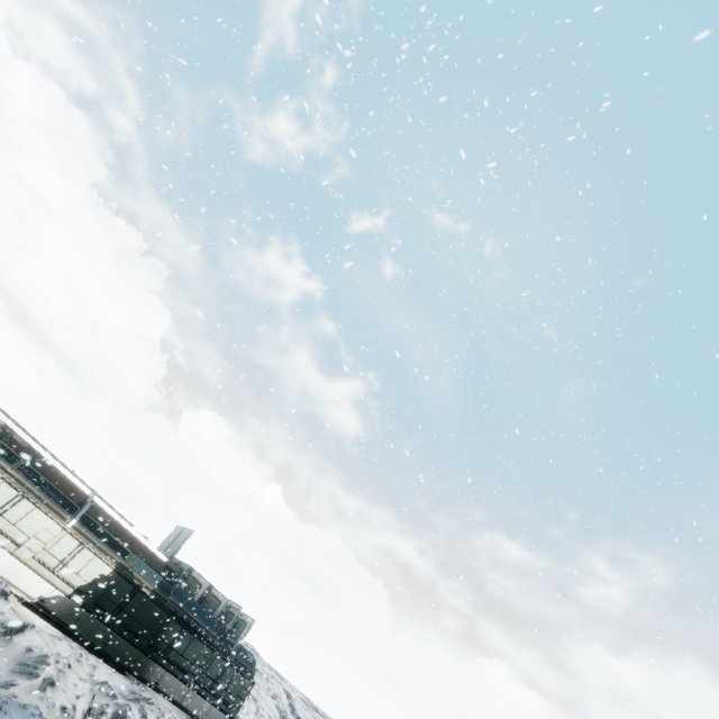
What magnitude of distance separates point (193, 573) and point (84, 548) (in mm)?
6904

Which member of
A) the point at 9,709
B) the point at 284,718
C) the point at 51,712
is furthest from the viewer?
the point at 284,718

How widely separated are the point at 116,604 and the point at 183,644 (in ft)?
14.4

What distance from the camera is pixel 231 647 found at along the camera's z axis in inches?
854

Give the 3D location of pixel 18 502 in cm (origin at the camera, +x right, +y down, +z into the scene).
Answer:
(-1547, 650, 1631)

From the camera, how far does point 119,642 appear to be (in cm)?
1769

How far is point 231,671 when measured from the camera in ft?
68.2

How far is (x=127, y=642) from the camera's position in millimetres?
17891

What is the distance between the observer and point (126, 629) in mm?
17953

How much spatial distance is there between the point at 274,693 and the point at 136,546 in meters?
30.4

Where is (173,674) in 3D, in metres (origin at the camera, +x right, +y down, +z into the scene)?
(-9.76, 16.55, 18.88)

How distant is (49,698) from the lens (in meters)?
11.8

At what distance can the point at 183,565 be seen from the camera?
74.8ft

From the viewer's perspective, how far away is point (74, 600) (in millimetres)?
16906

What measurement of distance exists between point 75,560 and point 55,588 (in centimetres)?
121

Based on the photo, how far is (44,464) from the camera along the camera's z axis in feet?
62.5

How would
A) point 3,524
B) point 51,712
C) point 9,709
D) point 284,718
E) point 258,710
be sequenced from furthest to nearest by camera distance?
point 284,718 > point 258,710 > point 3,524 > point 51,712 > point 9,709

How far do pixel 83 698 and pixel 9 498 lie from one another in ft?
29.3

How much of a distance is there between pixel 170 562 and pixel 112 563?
474 centimetres

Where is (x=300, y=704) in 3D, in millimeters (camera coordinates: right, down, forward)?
(-7219, 42281, 44000)

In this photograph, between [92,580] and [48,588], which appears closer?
[48,588]

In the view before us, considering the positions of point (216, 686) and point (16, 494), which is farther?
point (216, 686)

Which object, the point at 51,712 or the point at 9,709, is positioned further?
the point at 51,712
